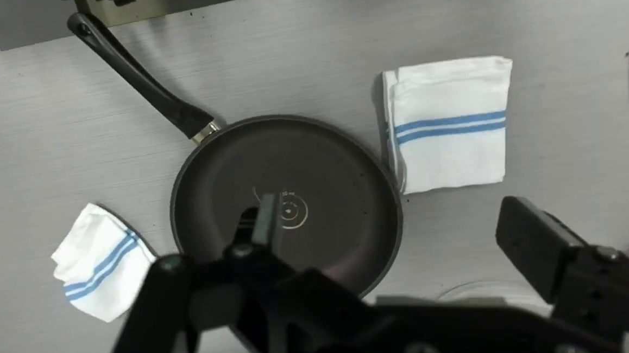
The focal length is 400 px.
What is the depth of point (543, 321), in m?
0.09
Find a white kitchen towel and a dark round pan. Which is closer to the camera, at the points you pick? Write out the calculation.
White kitchen towel: pixel (446, 95), depth ≈ 49.3 cm
Dark round pan: pixel (287, 155), depth ≈ 55.5 cm
Compare the depths: 49.3 < 55.5
Answer: white kitchen towel
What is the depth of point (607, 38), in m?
0.48
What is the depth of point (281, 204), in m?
0.58
